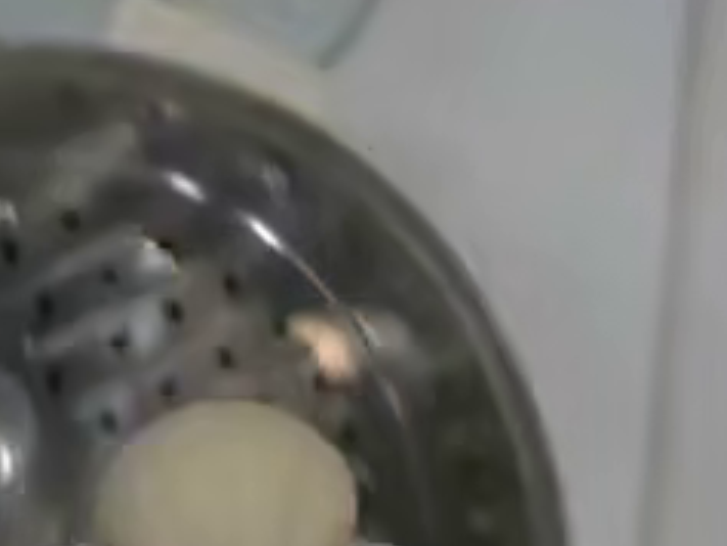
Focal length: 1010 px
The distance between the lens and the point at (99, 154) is 0.34 m.
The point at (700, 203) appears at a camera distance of 0.63 m.
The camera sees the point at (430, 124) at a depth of 0.58 m.
